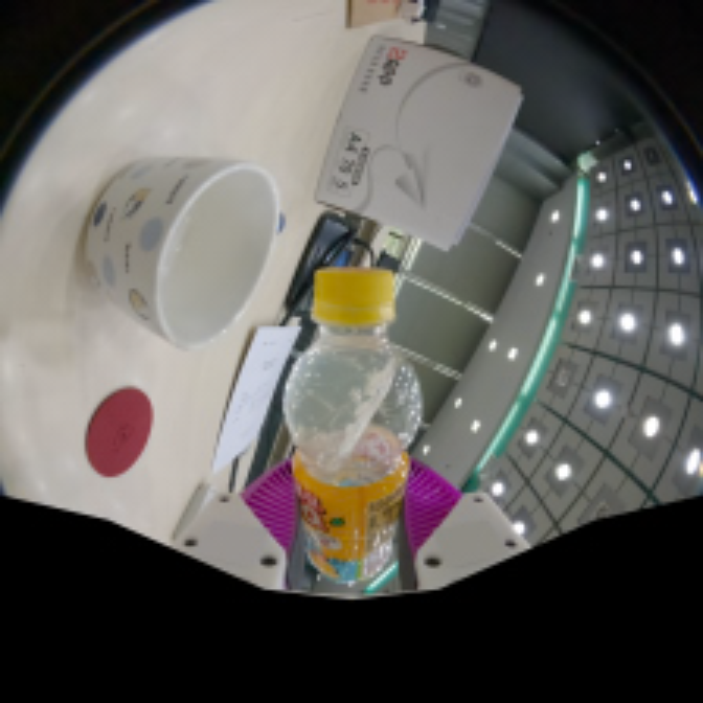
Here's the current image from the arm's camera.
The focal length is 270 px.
measured distance the surface at (491, 262) to the surface at (362, 541): 17.6 ft
depth order the surface at (481, 186) vs the surface at (362, 541) - farther: the surface at (481, 186)
the surface at (531, 481) distance from the surface at (127, 296): 10.1 ft
direct distance the surface at (481, 186)–the surface at (478, 425): 13.6 ft
the surface at (516, 255) camera distance: 14.1 ft
the surface at (531, 481) camera range: 6.8 ft
shallower of the surface at (127, 296) and the surface at (491, 262): the surface at (127, 296)
camera range to the surface at (478, 425): 12.4 ft
